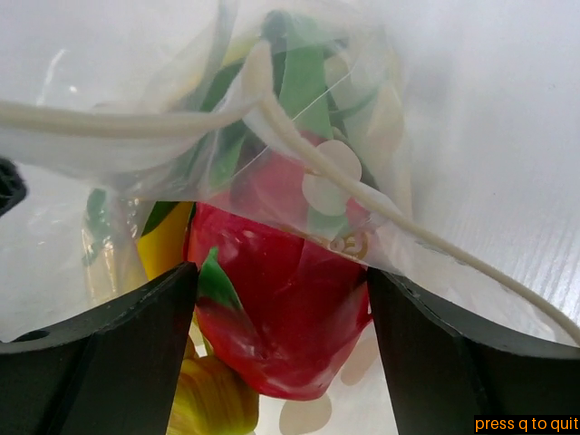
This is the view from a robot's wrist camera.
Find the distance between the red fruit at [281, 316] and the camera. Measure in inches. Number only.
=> 4.9
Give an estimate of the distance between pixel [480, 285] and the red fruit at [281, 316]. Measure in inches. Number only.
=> 4.6
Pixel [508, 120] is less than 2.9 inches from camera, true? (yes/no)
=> no
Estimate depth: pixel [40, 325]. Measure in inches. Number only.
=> 12.3
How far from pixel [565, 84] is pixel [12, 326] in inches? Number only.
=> 17.9
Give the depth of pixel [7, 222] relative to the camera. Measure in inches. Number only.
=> 13.1
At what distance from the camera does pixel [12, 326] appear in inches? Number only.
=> 12.9
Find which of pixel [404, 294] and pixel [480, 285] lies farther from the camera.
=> pixel [480, 285]
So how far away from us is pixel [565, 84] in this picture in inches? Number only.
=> 6.7
